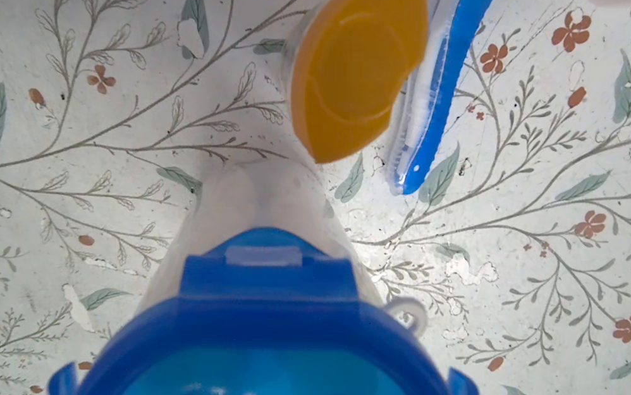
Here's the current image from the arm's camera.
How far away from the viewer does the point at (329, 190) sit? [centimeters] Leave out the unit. 22.1
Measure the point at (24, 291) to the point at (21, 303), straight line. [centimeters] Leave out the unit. 0.8
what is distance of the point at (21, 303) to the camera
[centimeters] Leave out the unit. 22.3
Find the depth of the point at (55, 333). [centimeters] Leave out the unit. 23.1
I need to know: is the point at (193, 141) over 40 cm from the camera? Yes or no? no
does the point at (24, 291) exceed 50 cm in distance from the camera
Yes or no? no
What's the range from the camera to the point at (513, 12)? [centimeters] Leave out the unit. 20.6
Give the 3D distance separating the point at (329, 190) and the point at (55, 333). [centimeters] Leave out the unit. 17.6
